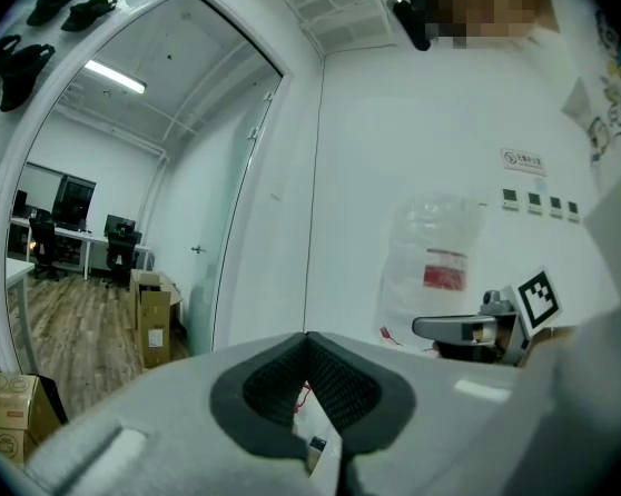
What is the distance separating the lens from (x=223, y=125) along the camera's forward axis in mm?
1954

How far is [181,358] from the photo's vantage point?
1.11 metres

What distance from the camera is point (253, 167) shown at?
31.57 inches

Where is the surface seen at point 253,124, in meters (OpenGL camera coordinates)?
(-0.350, 0.773, -0.876)

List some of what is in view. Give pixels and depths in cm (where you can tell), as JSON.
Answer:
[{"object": "glass partition", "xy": [153, 192]}, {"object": "wrapped bottle", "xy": [436, 271], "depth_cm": 36.9}]

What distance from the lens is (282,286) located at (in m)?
0.89

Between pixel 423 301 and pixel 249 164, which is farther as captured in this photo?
pixel 249 164

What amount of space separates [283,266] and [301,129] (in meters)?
0.96

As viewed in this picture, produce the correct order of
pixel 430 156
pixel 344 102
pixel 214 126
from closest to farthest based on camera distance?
pixel 430 156 → pixel 344 102 → pixel 214 126

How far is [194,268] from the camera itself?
1.44m

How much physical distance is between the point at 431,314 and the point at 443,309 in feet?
0.11

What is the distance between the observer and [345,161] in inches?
32.87

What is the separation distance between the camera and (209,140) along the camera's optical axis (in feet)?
6.75

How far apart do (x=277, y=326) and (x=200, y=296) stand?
2.924 ft

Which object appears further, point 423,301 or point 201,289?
point 201,289

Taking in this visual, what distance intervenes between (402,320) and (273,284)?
689 mm

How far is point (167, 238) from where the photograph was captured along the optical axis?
2.14 meters

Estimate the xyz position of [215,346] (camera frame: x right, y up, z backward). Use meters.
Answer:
(-0.475, -0.492, -0.692)
